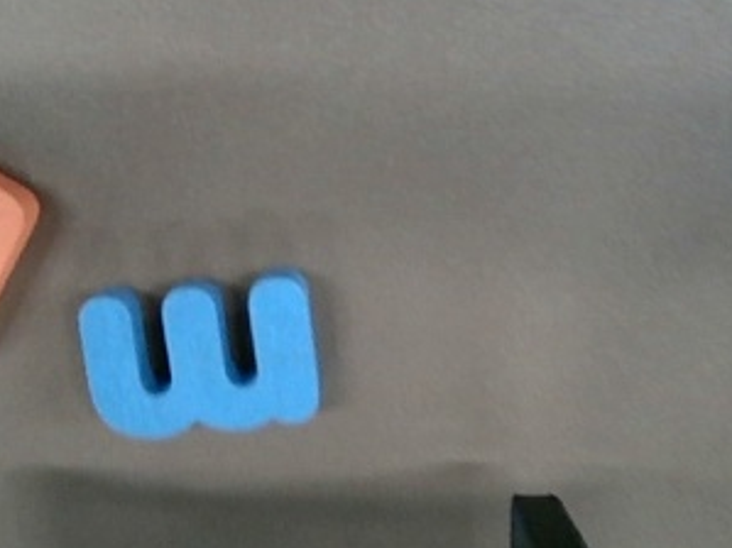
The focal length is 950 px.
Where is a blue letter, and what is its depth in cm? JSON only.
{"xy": [197, 355], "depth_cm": 14.9}
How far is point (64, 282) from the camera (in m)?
0.157
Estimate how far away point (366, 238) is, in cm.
15.4
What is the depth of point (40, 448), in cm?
16.2
